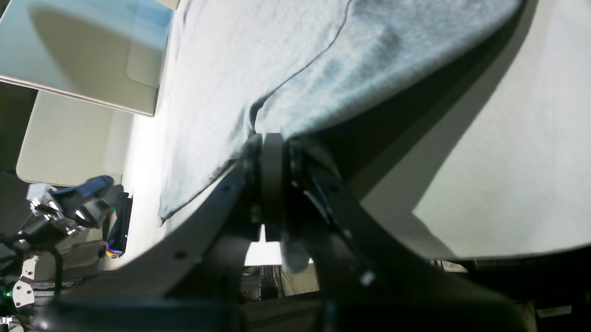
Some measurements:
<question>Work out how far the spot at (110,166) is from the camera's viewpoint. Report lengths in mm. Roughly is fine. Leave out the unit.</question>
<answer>1538</answer>
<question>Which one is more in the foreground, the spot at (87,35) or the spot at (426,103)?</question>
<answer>spot at (426,103)</answer>
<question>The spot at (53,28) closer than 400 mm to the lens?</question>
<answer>No.</answer>
